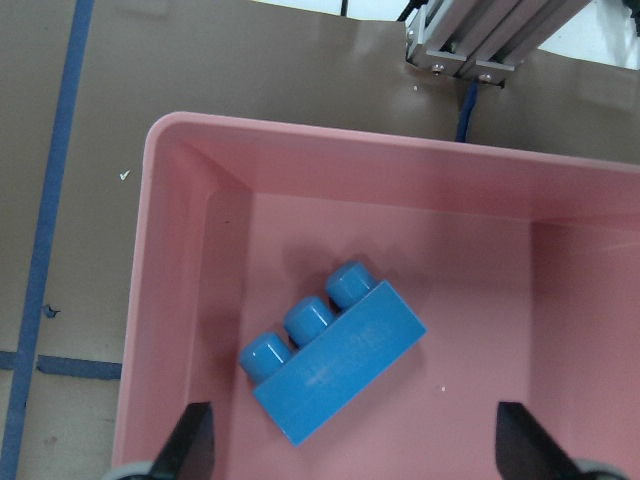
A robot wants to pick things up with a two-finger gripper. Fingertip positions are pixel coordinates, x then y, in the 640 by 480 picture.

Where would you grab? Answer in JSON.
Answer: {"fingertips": [[290, 286], [355, 401]]}

